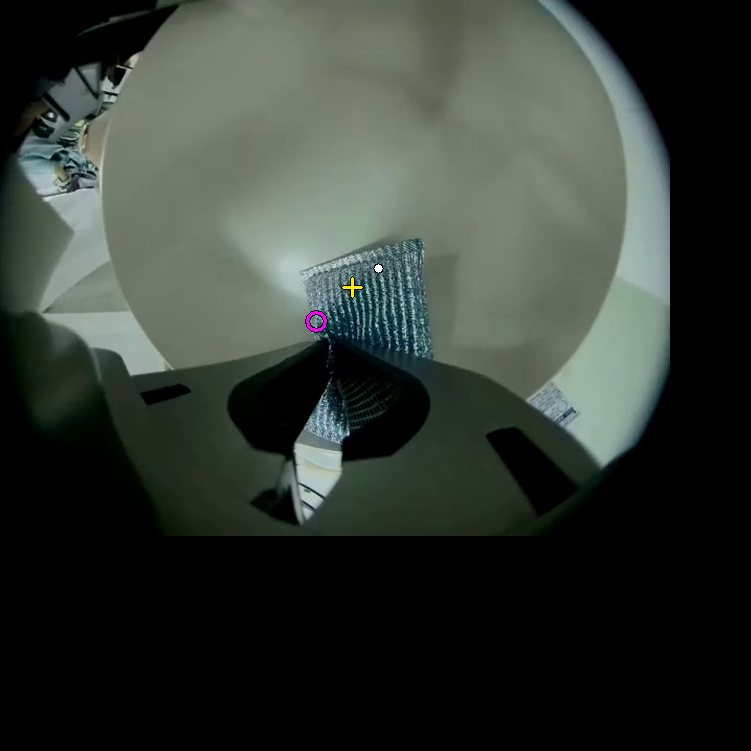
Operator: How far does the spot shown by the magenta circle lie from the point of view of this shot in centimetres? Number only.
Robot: 10.6
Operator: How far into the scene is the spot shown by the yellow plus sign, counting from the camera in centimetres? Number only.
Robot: 10.3
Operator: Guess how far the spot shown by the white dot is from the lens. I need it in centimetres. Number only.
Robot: 9.7
